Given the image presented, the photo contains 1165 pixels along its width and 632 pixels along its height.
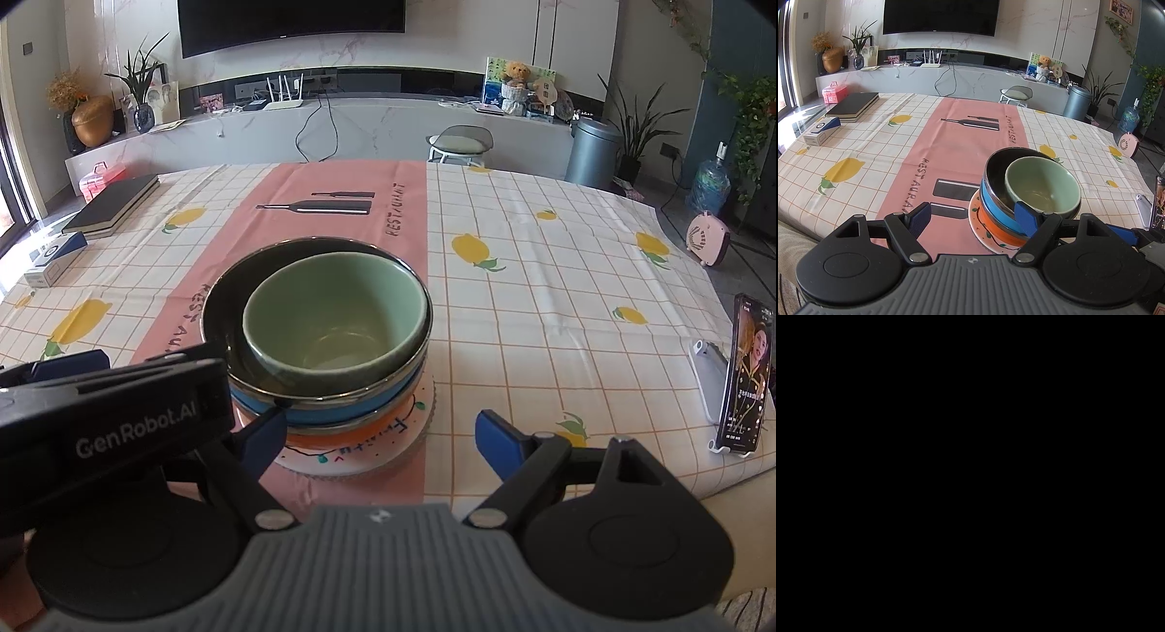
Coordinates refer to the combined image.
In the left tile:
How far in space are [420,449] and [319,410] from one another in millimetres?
126

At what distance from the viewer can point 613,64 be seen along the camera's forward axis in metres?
1.28

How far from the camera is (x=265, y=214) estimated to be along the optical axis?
0.48m

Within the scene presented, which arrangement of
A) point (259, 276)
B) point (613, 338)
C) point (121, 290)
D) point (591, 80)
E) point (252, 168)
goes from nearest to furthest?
point (259, 276) < point (613, 338) < point (121, 290) < point (252, 168) < point (591, 80)

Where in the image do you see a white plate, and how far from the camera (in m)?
(364, 461), 0.213 m

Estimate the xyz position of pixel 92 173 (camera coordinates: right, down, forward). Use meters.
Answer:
(-1.651, -0.873, 1.436)

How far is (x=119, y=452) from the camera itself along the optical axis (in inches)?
2.49

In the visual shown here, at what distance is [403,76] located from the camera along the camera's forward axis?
1.56 m

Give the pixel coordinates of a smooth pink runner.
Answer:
(335, 214)

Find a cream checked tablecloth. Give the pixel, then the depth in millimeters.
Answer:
[557,302], 360 millimeters

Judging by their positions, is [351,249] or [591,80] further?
[591,80]

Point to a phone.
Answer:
(744,380)

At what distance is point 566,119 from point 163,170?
7.186 feet

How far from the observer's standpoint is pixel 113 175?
1483 mm

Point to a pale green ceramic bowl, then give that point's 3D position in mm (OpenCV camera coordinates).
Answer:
(335, 325), at (-28, -1, 218)

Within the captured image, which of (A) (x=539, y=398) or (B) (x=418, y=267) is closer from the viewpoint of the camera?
(A) (x=539, y=398)

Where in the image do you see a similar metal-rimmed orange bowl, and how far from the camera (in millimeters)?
(350, 429), 171 millimeters

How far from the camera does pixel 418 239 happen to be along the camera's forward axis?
0.43 meters

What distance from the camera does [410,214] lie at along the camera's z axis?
18.92 inches

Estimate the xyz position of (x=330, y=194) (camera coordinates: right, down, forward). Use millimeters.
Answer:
(-78, -199, 521)

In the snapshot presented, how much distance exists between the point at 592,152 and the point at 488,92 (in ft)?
2.05

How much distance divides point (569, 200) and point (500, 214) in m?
0.18

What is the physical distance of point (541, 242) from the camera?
446 mm
